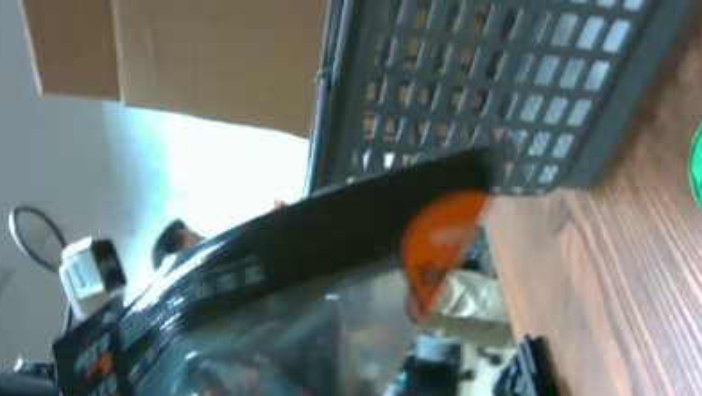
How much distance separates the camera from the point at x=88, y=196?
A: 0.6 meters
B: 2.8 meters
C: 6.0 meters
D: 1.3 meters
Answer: B
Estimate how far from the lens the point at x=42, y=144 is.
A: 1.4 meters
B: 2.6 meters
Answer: B
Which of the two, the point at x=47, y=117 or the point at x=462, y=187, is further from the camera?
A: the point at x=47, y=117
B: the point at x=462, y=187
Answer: A
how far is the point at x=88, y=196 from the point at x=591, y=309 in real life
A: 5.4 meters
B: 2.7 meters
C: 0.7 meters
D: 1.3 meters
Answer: B
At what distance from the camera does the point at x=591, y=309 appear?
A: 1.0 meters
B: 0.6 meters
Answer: B
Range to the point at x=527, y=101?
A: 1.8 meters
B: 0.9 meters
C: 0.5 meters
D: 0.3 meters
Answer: C
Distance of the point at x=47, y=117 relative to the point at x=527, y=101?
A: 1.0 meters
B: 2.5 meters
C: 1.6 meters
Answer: B
